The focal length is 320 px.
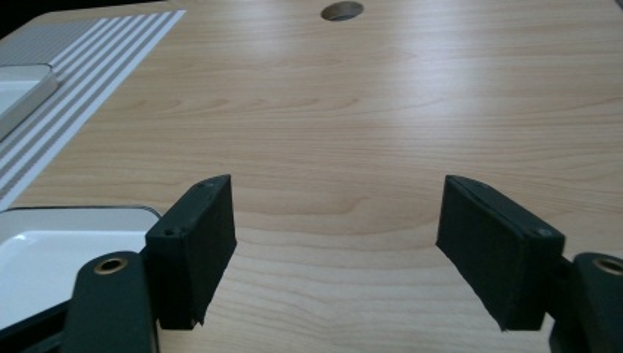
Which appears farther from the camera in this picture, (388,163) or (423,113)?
(423,113)

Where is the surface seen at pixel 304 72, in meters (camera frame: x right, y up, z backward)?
(-0.006, 0.096, -0.297)

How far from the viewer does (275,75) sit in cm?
30.2

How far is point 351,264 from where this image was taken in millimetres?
173

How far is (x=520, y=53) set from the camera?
26.0cm

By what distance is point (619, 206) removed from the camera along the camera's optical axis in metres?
0.168

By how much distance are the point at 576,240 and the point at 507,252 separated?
0.130m

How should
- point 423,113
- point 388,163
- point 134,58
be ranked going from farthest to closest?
point 134,58
point 423,113
point 388,163

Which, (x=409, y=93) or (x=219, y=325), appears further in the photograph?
(x=409, y=93)

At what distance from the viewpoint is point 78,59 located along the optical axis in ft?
1.333

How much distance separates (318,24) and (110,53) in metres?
0.265

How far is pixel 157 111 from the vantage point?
300 millimetres

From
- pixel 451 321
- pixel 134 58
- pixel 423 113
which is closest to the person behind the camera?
pixel 451 321

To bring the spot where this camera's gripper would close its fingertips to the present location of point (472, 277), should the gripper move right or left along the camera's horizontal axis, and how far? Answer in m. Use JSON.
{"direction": "right", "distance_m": 0.033}

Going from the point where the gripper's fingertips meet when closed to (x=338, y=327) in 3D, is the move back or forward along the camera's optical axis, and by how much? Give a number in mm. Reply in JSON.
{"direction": "forward", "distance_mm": 42}

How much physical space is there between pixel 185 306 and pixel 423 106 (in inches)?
8.69

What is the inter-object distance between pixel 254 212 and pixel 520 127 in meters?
0.185

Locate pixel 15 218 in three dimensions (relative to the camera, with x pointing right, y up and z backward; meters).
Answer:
(-0.201, -0.029, -0.215)

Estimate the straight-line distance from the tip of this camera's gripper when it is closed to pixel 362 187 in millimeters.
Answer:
94

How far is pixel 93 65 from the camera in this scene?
387mm

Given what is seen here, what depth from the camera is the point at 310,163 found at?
0.224 metres

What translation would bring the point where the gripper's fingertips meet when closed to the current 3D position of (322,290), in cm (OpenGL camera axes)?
(-0.3, -5.3, -5.5)

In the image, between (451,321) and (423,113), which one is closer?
(451,321)

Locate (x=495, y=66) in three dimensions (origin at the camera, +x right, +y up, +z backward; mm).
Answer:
(149, 88, -255)

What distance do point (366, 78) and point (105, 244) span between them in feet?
0.758

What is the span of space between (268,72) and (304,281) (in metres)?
0.211

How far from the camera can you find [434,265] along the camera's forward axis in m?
0.165
